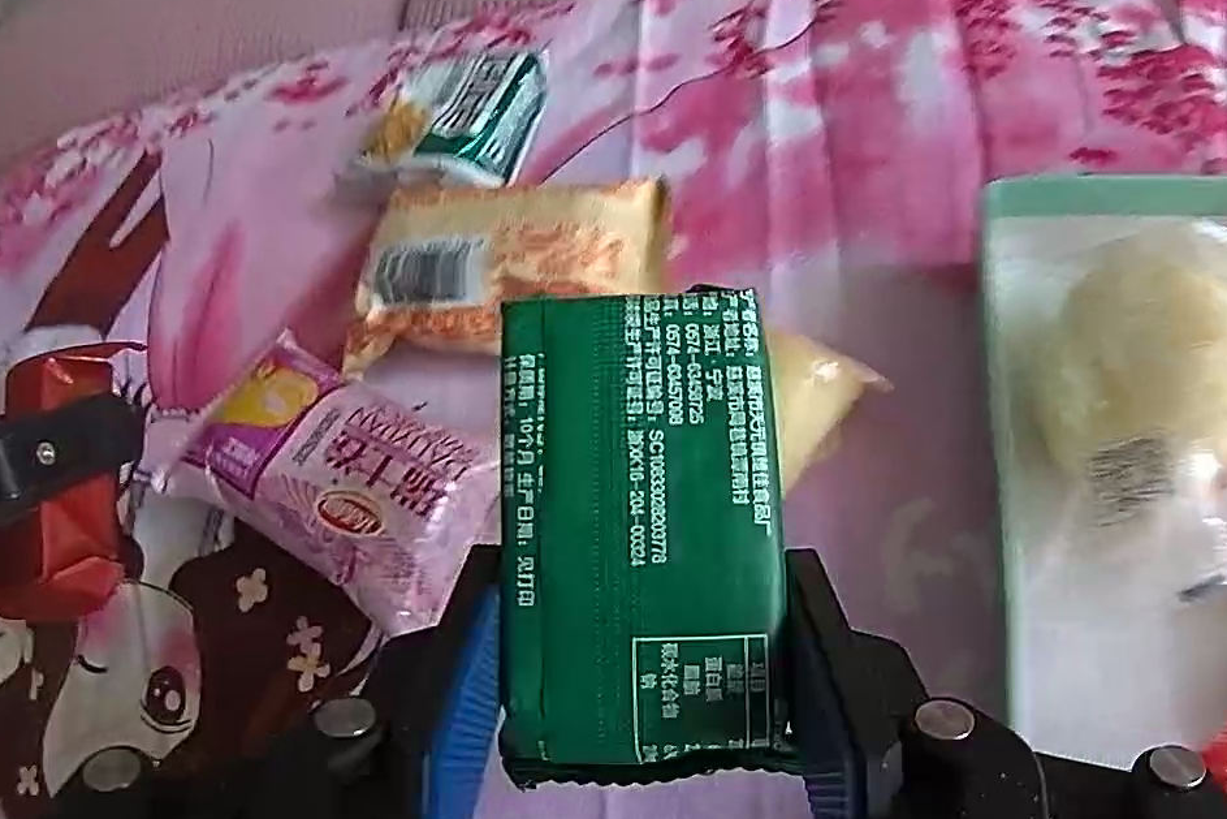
If the green snack packet at (640, 520) were pushed to the orange-patterned packet at (509, 258), would it move closer to the viewer or farther from the viewer?

Farther.

Quick check: is the green snack packet at (640, 520) less than 7 cm wide? Yes or no?

Yes.

vertically in the picture, does the orange-patterned packet at (509, 258) go down or up to reach the green snack packet at (640, 520)?

Down.

